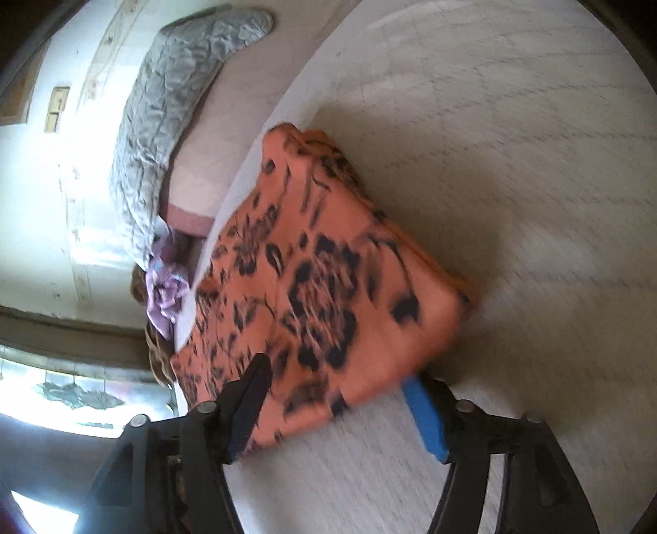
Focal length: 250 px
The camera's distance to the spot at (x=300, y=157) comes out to 6.1 inches.
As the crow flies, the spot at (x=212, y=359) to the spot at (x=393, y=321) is 9.9 inches.
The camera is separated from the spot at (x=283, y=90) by 14.1 inches.
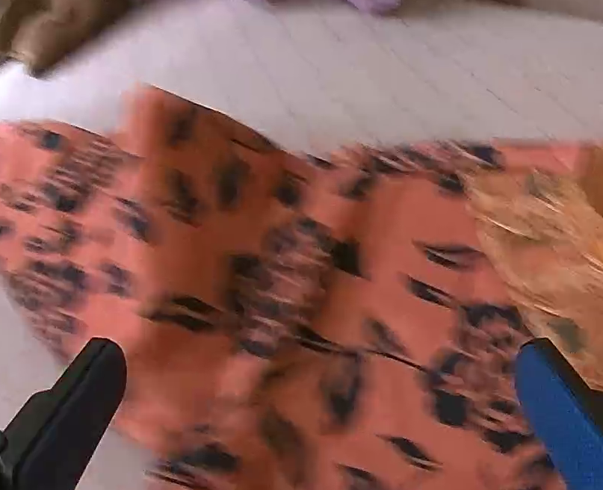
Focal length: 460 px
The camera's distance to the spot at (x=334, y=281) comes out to 8.4 inches.
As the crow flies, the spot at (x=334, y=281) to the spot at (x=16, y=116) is 15.0 inches.
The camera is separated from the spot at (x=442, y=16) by 14.9 inches.
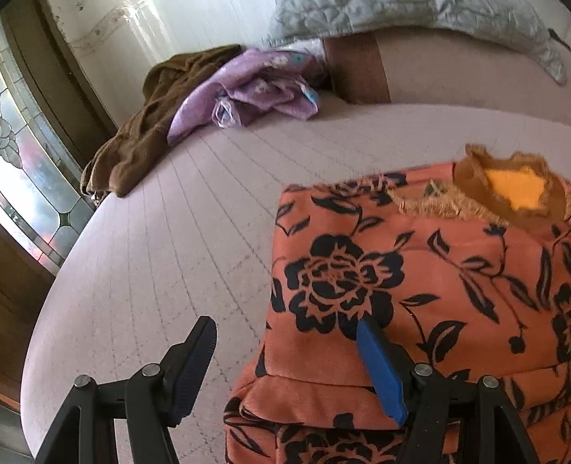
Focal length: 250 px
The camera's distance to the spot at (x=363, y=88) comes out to 15.7 inches.
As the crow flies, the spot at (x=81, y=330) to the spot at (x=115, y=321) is 2.8 inches.
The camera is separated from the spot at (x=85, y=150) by 26.0 inches.
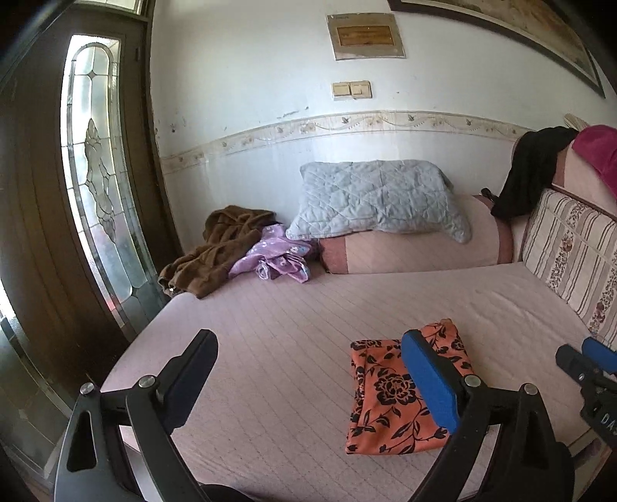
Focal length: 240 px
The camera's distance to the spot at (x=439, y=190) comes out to 27.2 inches.
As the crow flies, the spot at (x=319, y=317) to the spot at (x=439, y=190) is 22.8 inches.
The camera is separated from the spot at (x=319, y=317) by 24.1 inches.
